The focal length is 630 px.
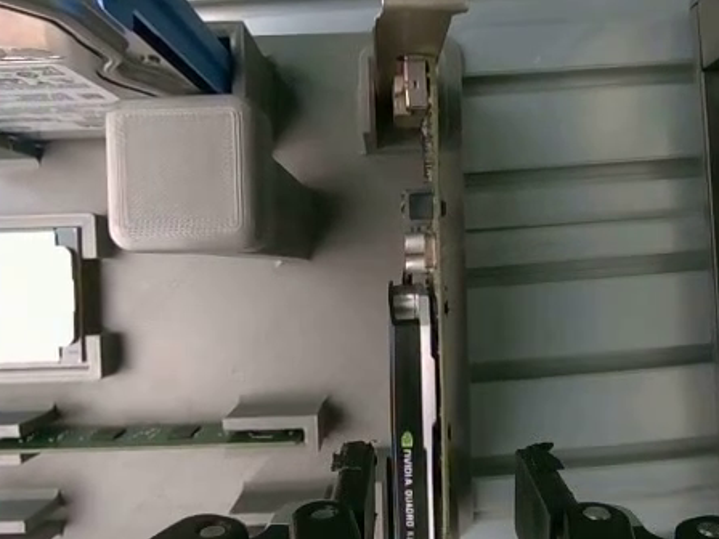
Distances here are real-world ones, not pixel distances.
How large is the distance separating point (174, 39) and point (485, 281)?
150 millimetres

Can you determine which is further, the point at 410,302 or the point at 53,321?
the point at 53,321

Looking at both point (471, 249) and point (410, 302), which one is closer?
point (410, 302)

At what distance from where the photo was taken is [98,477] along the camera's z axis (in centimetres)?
26.6

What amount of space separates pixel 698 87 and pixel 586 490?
0.170m

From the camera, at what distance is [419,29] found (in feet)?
0.499

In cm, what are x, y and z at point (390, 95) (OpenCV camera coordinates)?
(1.1, -5.9, 21.5)

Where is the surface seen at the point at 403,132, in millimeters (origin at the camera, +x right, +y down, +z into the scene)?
(17, -52, 240)

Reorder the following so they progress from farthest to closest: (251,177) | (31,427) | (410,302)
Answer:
(31,427) > (410,302) > (251,177)

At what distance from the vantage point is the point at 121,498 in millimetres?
265

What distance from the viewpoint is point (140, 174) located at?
0.393 feet

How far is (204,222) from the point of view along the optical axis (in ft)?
0.390

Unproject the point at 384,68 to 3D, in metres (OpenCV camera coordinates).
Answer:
(0.008, -0.059, 0.186)

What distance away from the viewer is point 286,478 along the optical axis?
26.1 centimetres

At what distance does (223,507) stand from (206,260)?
0.102m

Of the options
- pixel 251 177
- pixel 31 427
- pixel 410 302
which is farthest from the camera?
pixel 31 427

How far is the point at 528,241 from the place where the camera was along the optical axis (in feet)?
0.849

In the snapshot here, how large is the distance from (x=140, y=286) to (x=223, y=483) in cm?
8.8

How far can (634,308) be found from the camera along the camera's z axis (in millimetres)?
255

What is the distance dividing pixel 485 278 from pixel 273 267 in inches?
3.43

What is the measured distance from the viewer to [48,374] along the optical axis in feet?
0.835

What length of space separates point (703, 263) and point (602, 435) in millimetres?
83

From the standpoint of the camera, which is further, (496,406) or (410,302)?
(496,406)
